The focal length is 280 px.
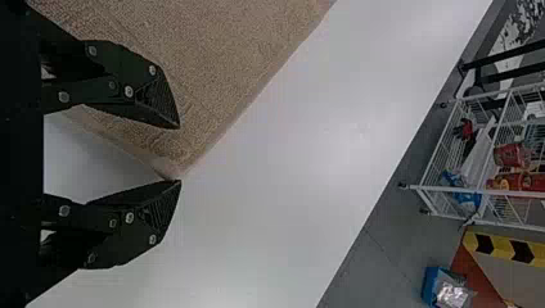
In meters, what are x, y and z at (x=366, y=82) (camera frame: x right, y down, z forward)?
(0.106, -0.083, 0.327)

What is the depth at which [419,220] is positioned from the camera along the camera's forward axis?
165.3cm

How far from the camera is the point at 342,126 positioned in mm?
303

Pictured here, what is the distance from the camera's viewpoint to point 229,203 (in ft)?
0.775

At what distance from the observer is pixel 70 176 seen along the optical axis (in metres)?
0.185

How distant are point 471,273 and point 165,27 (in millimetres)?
2433

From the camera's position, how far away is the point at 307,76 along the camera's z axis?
288 millimetres

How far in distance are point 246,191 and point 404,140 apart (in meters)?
0.217

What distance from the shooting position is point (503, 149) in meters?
1.318

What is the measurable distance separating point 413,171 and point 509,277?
1042mm

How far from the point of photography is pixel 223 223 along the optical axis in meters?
0.232

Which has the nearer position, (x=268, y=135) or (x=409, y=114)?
(x=268, y=135)

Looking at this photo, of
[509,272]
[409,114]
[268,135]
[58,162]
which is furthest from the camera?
[509,272]

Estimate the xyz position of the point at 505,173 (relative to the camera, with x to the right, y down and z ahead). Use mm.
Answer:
(1092, 101, 1318)

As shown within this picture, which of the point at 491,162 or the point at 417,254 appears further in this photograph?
the point at 417,254

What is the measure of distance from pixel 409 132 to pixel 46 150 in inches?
14.28

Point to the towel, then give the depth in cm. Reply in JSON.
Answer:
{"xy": [212, 77], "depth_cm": 23.8}

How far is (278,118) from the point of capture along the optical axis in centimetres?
26.7
